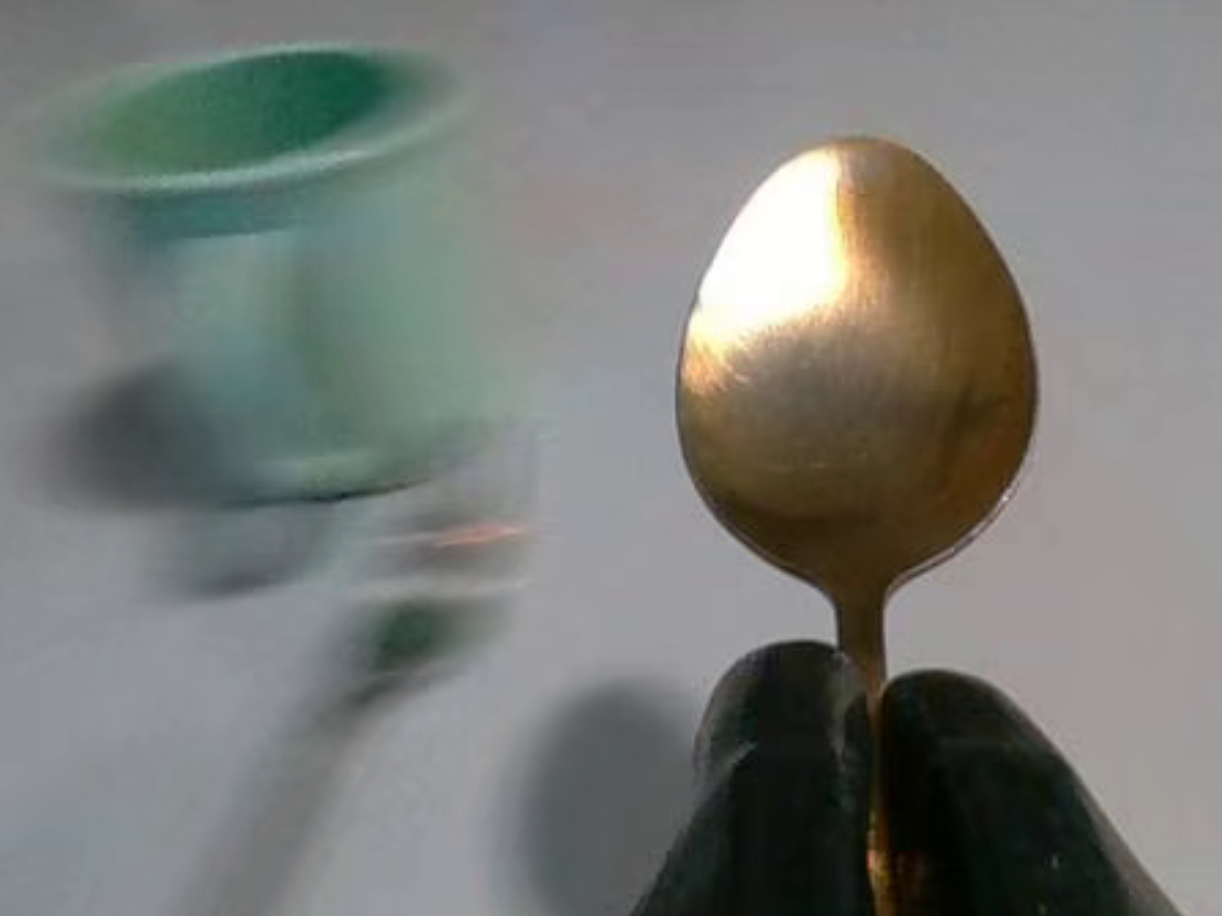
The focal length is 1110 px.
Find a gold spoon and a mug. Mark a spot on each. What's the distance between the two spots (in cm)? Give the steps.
Gold spoon: pixel (854, 378), depth ≈ 13.1 cm
Mug: pixel (272, 195), depth ≈ 20.0 cm
Offset across the image ≈ 11.2 cm
Depth offset = 20.0 − 13.1 = 6.9 cm
Distance = √(offset across the image² + depth offset²) = √(11.2² + 6.9²) = 13.2 cm
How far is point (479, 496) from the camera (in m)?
0.253
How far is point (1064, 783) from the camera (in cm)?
7.6
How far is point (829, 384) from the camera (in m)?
0.131
